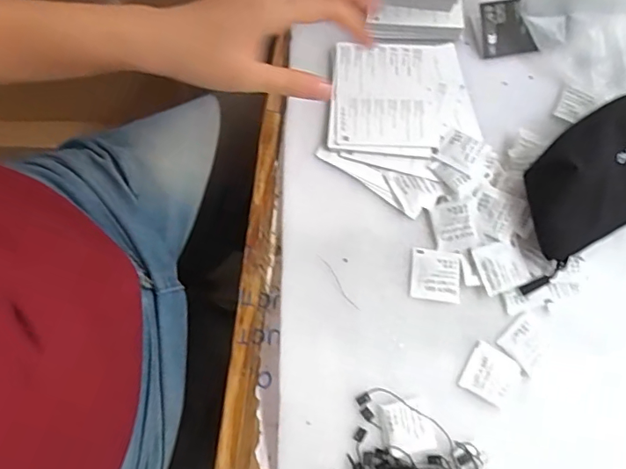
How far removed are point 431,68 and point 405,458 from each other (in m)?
0.341

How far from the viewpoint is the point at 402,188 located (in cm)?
44.5

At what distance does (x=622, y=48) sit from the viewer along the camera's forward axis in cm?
47.6

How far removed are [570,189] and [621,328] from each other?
139mm

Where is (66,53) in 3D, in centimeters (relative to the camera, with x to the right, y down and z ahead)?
(-16.7, -12.3, 34.2)

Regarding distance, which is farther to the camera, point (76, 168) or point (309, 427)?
point (76, 168)

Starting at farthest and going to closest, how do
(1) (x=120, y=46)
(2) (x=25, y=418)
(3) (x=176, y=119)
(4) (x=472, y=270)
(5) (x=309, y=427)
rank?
(3) (x=176, y=119)
(4) (x=472, y=270)
(5) (x=309, y=427)
(1) (x=120, y=46)
(2) (x=25, y=418)

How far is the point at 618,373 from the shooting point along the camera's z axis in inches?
17.01

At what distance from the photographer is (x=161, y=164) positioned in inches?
19.17

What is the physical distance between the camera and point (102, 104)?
32.03 inches

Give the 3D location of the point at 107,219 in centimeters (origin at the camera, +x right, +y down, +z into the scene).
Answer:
(-18.0, -1.3, 44.1)

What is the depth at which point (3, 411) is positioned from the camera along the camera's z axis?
0.288 meters

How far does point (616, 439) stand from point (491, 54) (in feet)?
1.202

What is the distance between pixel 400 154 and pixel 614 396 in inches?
10.87

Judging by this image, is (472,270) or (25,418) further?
(472,270)

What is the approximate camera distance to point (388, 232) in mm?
436

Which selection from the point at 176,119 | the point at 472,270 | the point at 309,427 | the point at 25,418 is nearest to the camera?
the point at 25,418

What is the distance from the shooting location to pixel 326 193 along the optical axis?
441 millimetres

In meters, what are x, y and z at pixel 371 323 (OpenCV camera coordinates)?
(0.047, 0.072, 0.407)

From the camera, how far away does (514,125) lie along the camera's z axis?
1.539 ft

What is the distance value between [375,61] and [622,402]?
1.213 ft

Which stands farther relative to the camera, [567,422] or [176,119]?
[176,119]

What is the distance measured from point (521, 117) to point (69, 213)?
0.410 metres
